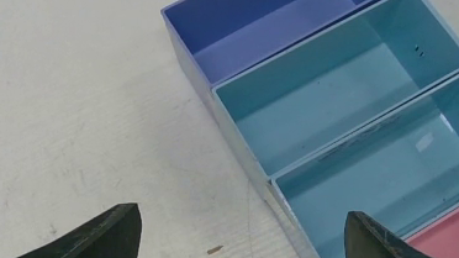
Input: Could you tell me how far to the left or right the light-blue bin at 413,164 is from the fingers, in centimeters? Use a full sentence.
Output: Relative to the jaws, the side-to-side position of the light-blue bin at 413,164 is 12.6 cm right.
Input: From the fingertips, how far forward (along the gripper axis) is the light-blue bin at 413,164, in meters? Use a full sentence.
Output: The axial distance from the jaws to the light-blue bin at 413,164 is 0.161 m.
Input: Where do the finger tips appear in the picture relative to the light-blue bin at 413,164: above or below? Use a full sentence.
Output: In the picture, the finger tips are below the light-blue bin at 413,164.
